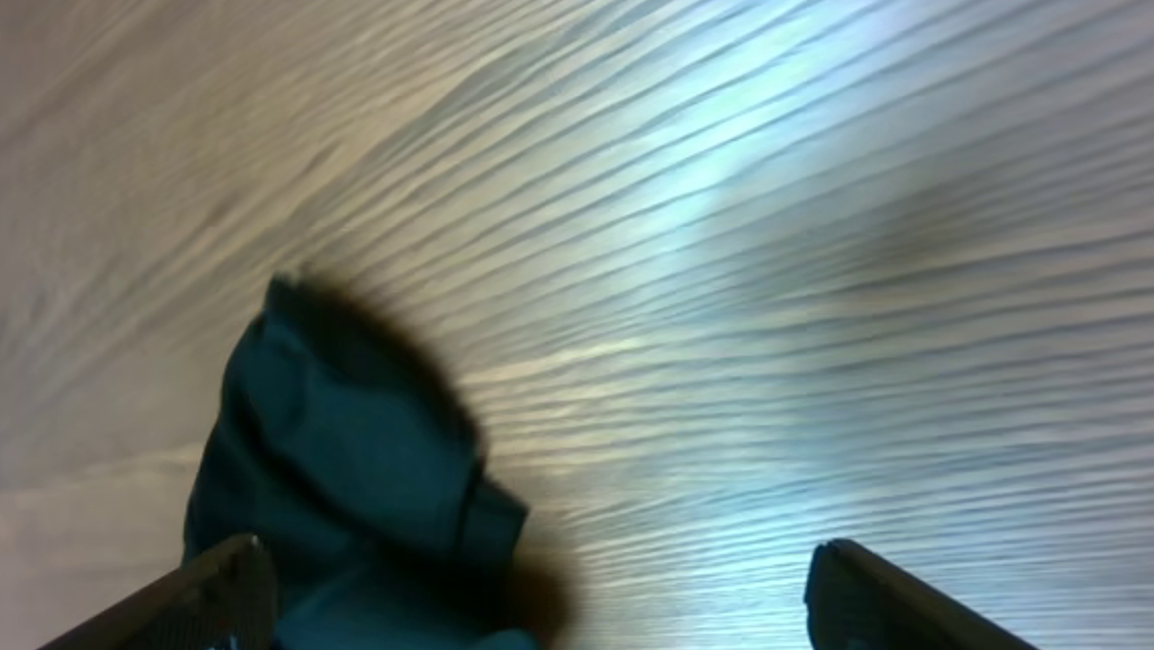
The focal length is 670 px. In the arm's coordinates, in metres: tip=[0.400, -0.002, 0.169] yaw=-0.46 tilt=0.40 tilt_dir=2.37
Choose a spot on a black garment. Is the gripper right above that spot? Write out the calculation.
Black garment: at (338, 475)
Spot straight below the gripper: (714, 291)
Offset right in the image ≈ -0.167 m
Offset up in the image ≈ -0.102 m
Image right, in the arm's axes = (cos(yaw), sin(yaw)) = (cos(-0.46), sin(-0.46)) = (0.896, -0.444)
Image up, in the arm's axes = (-sin(yaw), cos(yaw)) = (0.444, 0.896)
Move = offset right × image right + offset up × image up = -0.167 × (0.896, -0.444) + (-0.102) × (0.444, 0.896) = (-0.195, -0.017) m
Target = tip + move = (0.400, -0.002) + (-0.195, -0.017) = (0.205, -0.019) m
Length of the move = √((-0.195)² + (-0.017)²) = 0.196 m
Lined up (within 0.02 m)? 0.196 ≥ 0.02, so no
